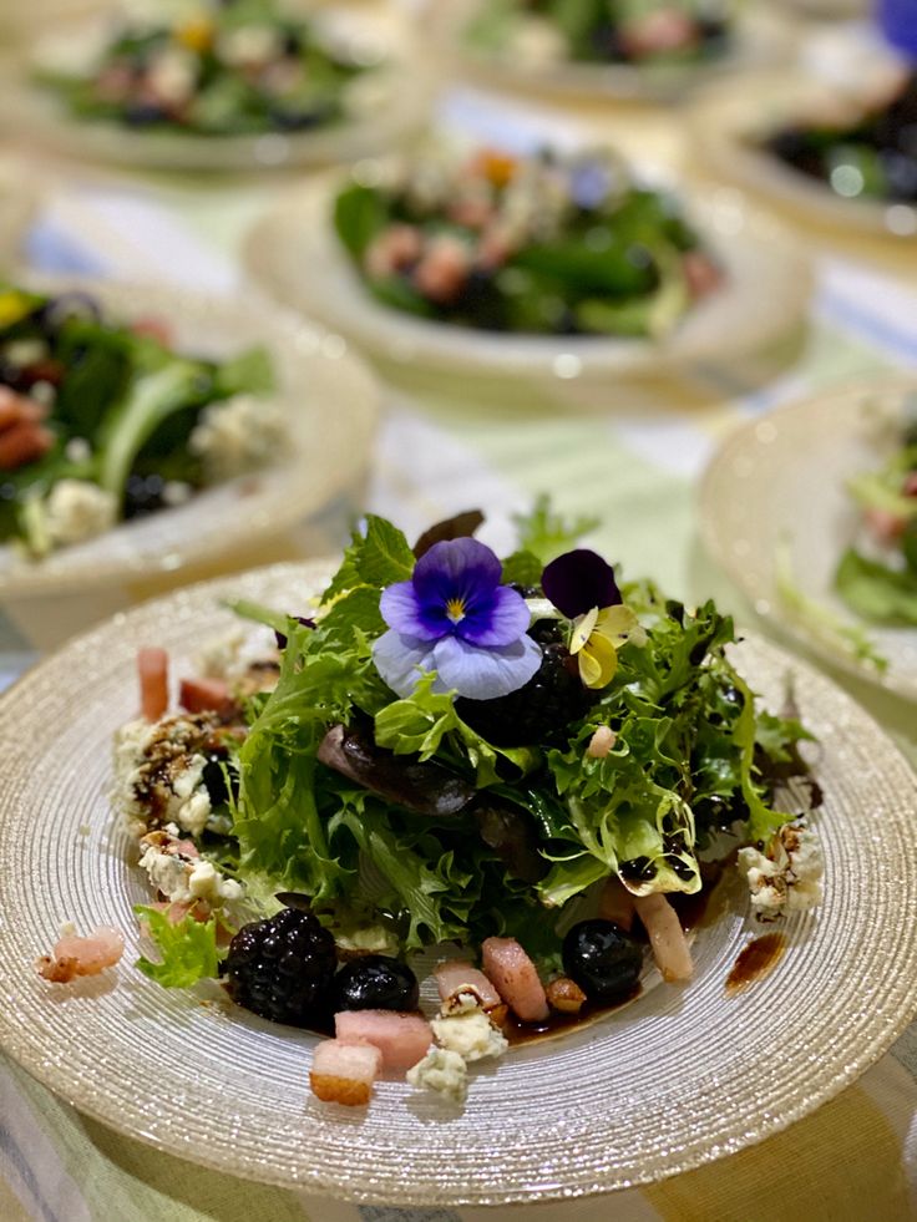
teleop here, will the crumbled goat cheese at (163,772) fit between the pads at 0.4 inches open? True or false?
False.
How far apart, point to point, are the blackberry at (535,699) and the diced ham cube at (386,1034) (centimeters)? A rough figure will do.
Around 8 centimeters.
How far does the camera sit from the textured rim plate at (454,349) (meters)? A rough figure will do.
Around 0.78 meters.
